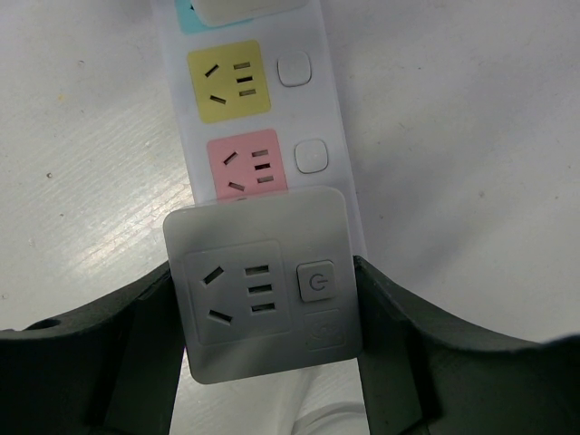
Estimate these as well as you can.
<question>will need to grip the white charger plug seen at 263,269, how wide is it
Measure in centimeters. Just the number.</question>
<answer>5.7</answer>
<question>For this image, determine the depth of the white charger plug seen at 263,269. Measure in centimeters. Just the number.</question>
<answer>11.4</answer>
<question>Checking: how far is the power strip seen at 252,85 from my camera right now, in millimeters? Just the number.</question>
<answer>164</answer>
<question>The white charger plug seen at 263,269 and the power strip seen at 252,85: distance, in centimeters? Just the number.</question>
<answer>9.3</answer>
